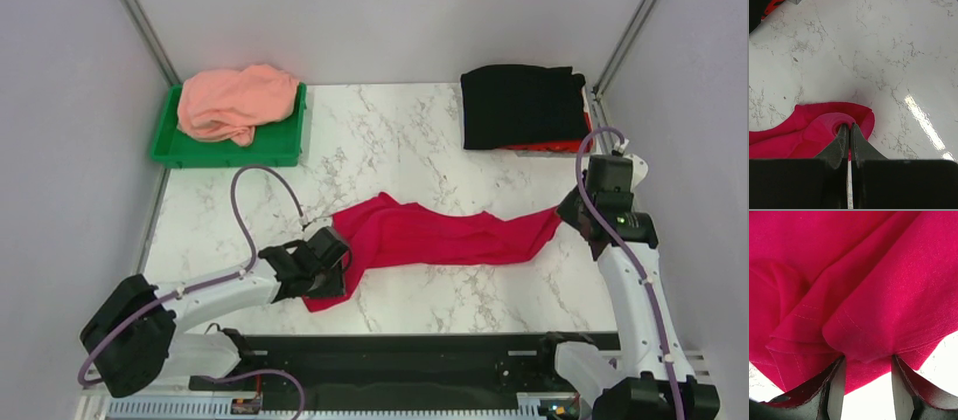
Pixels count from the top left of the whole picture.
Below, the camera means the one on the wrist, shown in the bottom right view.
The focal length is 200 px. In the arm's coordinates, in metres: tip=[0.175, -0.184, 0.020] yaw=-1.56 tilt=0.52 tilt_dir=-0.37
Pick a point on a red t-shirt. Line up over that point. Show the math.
Red t-shirt: pixel (872, 299)
Where the gripper would land: (867, 361)
Offset right in the image ≈ -0.001 m
Offset up in the image ≈ 0.051 m
Image right, in the arm's axes = (cos(yaw), sin(yaw)) = (cos(-1.56), sin(-1.56)) = (0.011, -1.000)
Image up, in the arm's axes = (-sin(yaw), cos(yaw)) = (1.000, 0.011)
Move = offset right × image right + offset up × image up = -0.001 × (0.011, -1.000) + 0.051 × (1.000, 0.011) = (0.051, 0.002) m
Goal = tip + move = (0.175, -0.184) + (0.051, 0.002) = (0.226, -0.182) m
Distance to move = √(0.051² + 0.002²) = 0.051 m
Already lined up (within 0.02 m)? 0.051 ≥ 0.02, so no
